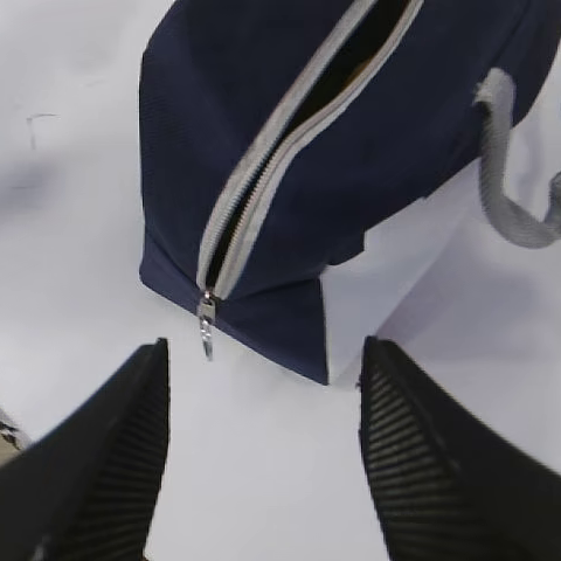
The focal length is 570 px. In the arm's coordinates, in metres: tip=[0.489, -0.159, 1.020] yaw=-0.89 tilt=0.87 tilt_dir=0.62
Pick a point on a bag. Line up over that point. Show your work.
Bag: pixel (302, 122)
Going straight down, the gripper lands at: (232, 473)
Gap right in the image ≈ 0.020 m
Gap up in the image ≈ 0.106 m
Image right, in the arm's axes = (cos(yaw), sin(yaw)) = (cos(-0.89), sin(-0.89)) = (0.629, -0.777)
Image up, in the arm's axes = (-sin(yaw), cos(yaw)) = (0.777, 0.629)
Move = gap right * image right + gap up * image up = 0.020 * (0.629, -0.777) + 0.106 * (0.777, 0.629) = (0.095, 0.051) m
Target = tip + move = (0.489, -0.159) + (0.095, 0.051) = (0.584, -0.108) m
Distance to move = sqrt(0.095^2 + 0.051^2) = 0.108 m
Lined up before the move (within 0.02 m)? 0.108 >= 0.02, so no
